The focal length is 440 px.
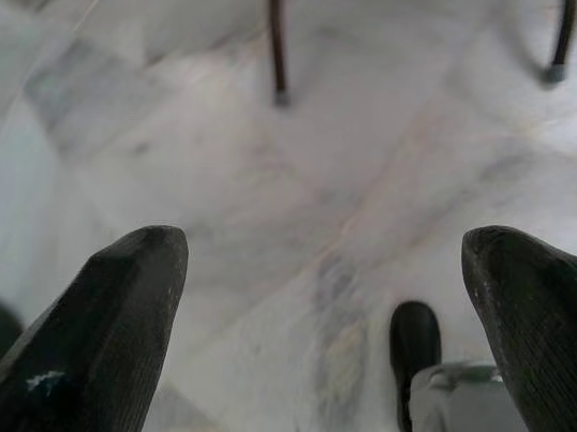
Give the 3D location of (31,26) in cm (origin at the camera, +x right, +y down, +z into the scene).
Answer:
(-50.6, -37.5, 84.9)

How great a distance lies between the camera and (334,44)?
775 mm

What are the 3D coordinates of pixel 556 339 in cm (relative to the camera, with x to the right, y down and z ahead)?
(4.2, 1.9, 6.7)

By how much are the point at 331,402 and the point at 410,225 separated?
11.30 inches

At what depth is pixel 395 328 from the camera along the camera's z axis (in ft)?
2.057

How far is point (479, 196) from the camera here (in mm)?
634

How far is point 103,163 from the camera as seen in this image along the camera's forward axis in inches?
31.96

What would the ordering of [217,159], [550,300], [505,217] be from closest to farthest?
[550,300] < [505,217] < [217,159]

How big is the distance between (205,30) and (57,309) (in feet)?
2.767

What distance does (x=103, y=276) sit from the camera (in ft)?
0.232

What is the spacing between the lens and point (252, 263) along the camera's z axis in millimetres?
692

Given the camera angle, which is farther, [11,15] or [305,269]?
[11,15]

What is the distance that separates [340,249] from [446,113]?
27.1 centimetres

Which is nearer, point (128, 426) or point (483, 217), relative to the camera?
point (128, 426)

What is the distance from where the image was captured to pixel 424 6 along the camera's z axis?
768mm

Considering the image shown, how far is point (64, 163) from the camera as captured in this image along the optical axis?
82.5 centimetres

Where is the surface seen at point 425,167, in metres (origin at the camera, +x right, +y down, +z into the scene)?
(0.210, -0.074, 0.658)

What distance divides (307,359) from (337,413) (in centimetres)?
8.7

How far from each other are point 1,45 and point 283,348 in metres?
0.803

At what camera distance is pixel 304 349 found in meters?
0.656

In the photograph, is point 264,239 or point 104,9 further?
point 104,9

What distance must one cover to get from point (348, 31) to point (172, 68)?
13.17 inches

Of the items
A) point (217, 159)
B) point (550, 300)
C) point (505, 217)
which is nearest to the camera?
point (550, 300)
